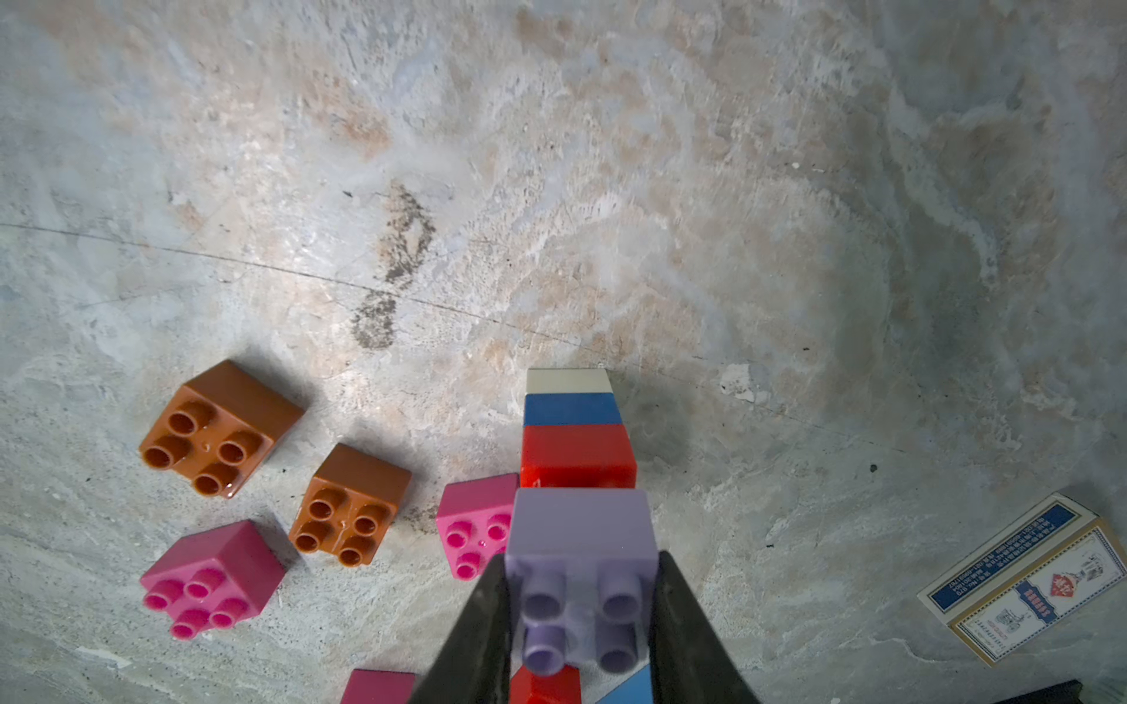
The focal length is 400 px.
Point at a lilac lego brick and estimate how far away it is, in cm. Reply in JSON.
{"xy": [581, 558], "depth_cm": 8.0}
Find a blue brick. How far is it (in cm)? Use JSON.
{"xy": [549, 409], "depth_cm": 13.1}
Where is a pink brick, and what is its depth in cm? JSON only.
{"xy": [213, 580], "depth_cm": 15.1}
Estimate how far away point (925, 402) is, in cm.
17.9
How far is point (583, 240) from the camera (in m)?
0.14
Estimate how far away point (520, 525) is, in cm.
8.6
